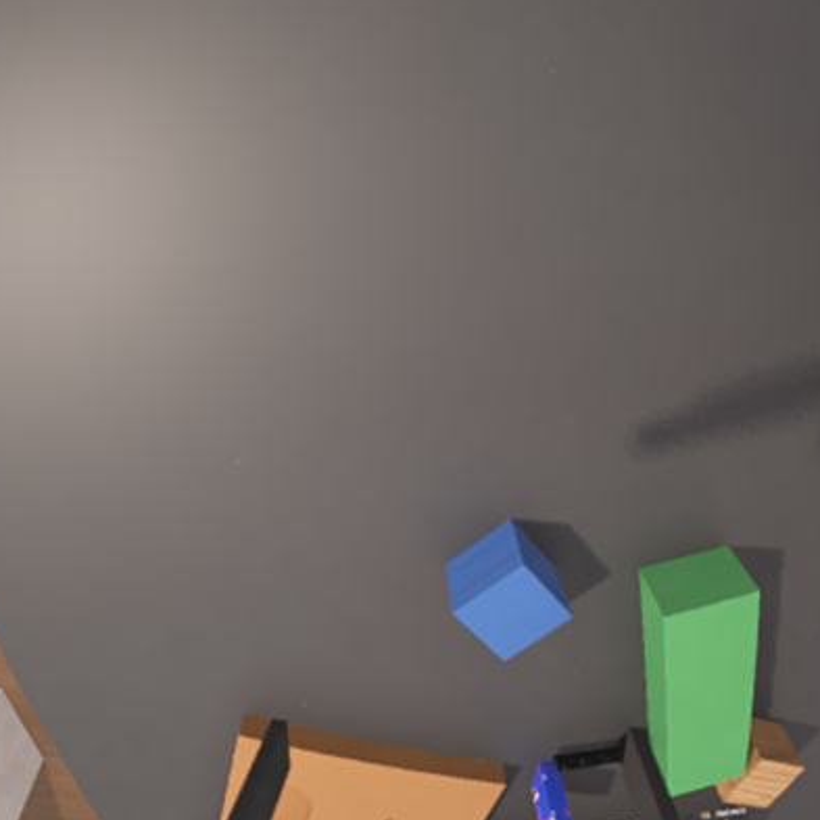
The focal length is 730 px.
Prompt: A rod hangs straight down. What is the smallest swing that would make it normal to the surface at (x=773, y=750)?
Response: 90 deg

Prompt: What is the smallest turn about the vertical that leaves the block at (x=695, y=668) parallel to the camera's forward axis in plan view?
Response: 10 deg

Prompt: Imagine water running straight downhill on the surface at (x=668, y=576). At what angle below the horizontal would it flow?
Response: 90 deg

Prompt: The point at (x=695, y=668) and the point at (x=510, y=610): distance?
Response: 4.3 inches

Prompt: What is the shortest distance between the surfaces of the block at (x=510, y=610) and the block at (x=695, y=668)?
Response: 1.8 inches

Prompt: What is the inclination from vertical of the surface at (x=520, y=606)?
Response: 90 deg

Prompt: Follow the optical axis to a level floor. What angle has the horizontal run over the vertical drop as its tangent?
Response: 22 deg

